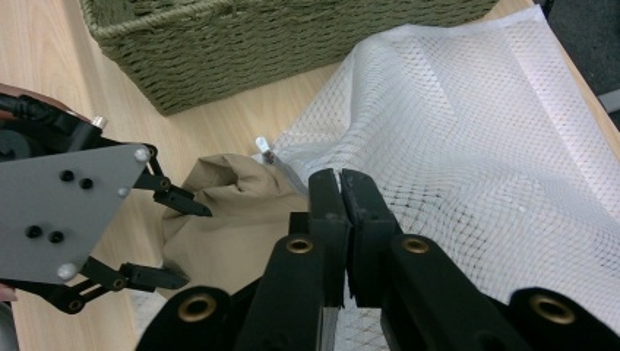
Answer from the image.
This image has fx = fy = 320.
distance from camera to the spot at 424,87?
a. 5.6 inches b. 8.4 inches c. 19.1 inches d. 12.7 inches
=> d.
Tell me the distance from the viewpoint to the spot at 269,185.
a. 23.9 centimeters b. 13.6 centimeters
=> a.
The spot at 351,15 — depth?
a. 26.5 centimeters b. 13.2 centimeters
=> a.
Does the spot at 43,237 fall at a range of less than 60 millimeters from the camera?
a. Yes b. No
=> b.
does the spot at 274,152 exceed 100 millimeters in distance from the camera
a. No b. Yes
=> b.
